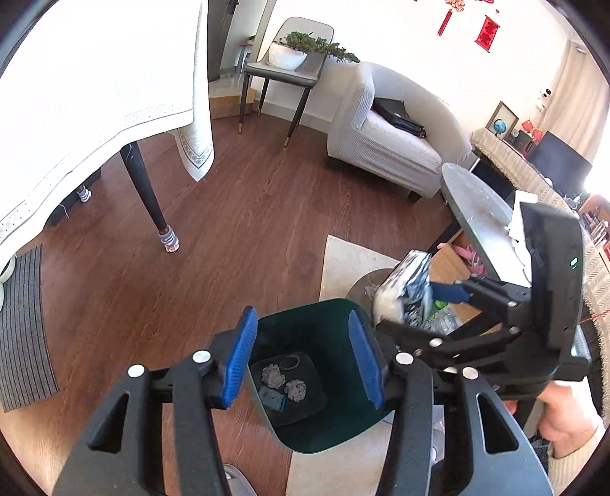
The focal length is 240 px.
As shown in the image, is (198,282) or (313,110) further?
(313,110)

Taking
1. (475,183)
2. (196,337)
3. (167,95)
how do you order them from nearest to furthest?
(167,95)
(475,183)
(196,337)

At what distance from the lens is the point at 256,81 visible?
134.8 centimetres

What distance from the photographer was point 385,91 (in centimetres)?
116.0

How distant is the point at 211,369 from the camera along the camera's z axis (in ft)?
0.24

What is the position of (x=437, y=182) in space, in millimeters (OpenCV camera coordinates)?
(741, -388, 1100)

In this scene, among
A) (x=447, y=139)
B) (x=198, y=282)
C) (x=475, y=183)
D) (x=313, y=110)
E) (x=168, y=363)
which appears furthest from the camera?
(x=313, y=110)

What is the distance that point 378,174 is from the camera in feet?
3.77

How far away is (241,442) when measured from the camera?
0.40 meters

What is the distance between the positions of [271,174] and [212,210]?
1.226ft

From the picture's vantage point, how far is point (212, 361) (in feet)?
0.24

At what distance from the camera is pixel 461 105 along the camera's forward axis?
116.7cm

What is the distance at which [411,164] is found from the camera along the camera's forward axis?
104.7cm

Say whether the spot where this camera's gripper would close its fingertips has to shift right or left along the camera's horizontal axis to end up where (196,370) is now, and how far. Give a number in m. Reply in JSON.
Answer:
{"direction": "left", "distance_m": 0.037}

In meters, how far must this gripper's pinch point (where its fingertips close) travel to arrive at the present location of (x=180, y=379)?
0.08

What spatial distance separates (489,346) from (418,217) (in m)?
1.28

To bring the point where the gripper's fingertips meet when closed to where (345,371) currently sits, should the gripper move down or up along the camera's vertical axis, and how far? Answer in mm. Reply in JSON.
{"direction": "down", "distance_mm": 223}

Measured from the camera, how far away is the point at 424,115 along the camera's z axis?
1137 mm

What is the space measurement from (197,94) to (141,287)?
1.723ft

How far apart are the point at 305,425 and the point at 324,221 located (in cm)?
74.2

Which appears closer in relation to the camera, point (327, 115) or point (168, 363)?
point (168, 363)

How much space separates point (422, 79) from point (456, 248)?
1.49m

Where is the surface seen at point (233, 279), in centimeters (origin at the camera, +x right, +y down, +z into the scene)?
(-20.3, 8.0, 67.0)

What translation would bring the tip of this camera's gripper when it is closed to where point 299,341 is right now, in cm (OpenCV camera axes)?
(-0.8, 17.3, 39.4)

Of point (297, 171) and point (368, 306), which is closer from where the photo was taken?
point (368, 306)

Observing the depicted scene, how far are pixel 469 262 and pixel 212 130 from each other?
4.620 feet

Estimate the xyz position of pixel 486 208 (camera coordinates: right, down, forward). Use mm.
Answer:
(314, -76, 304)
